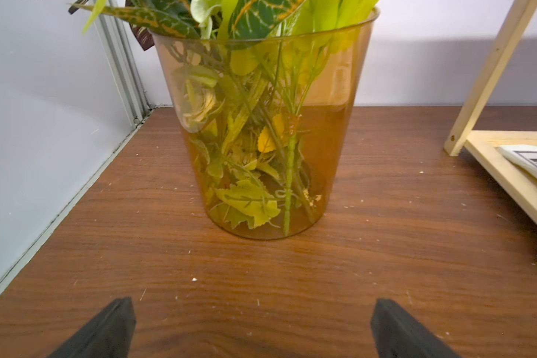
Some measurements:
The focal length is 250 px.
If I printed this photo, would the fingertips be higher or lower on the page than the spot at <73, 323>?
higher
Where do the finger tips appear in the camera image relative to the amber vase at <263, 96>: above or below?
below
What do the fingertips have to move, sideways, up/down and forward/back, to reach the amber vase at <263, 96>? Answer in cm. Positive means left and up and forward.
-1.0, 4.8, 9.6
